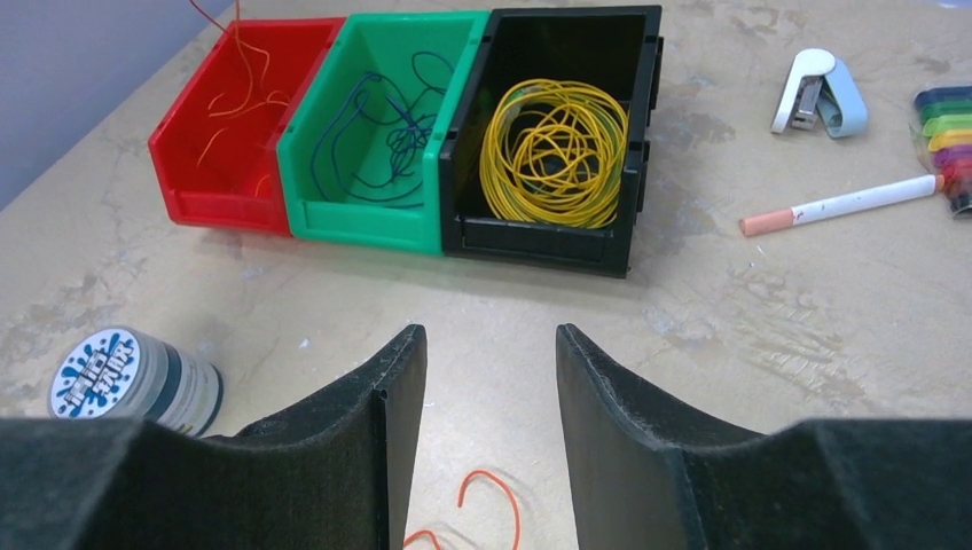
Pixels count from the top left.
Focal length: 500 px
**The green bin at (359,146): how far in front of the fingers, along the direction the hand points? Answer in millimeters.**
In the pointing direction, the distance still to close between the jaws and the green bin at (359,146) is 264 millimeters.

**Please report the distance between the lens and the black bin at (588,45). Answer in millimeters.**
The camera sees the black bin at (588,45) at a depth of 360 millimeters.

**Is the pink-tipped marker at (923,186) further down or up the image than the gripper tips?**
In the image, the pink-tipped marker at (923,186) appears further up.

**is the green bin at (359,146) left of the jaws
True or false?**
true

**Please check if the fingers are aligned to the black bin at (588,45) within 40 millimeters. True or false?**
false

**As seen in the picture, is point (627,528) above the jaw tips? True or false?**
False.

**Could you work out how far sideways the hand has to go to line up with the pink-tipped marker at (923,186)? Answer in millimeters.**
To line the gripper up with the pink-tipped marker at (923,186), it needs to move 270 millimeters to the right.

